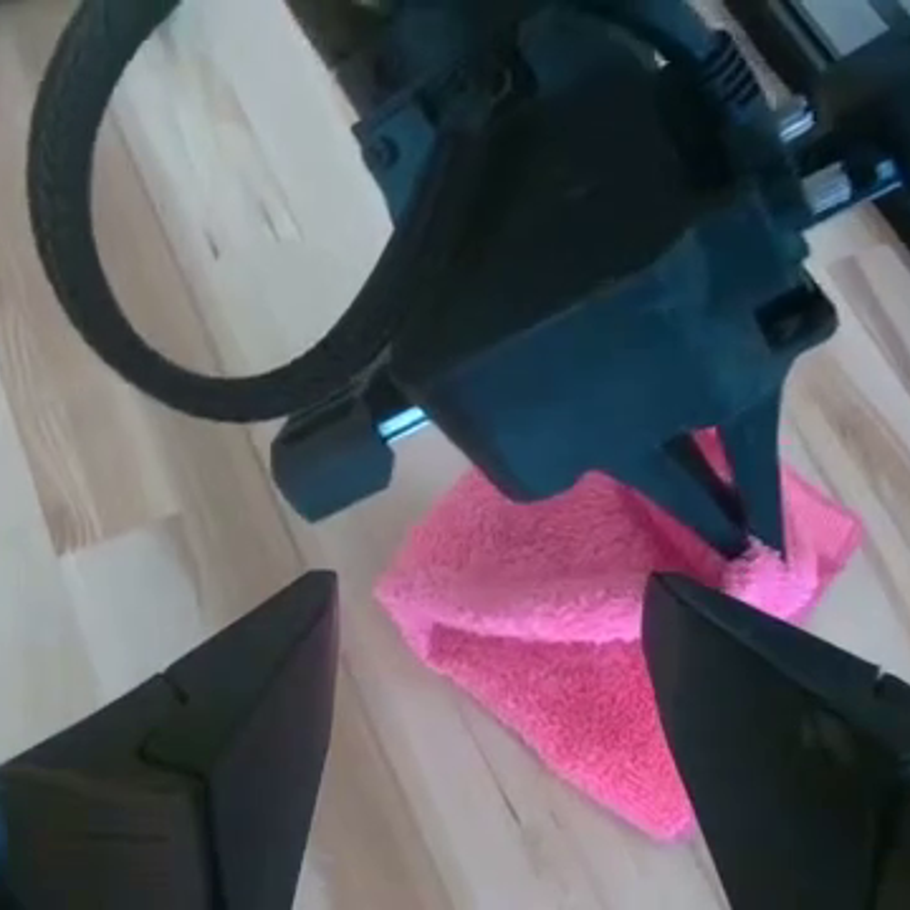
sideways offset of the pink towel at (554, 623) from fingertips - Right by 3.0 centimeters.
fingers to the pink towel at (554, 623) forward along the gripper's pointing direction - 11.6 centimeters.
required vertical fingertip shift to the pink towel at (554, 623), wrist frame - Down by 7.5 centimeters.
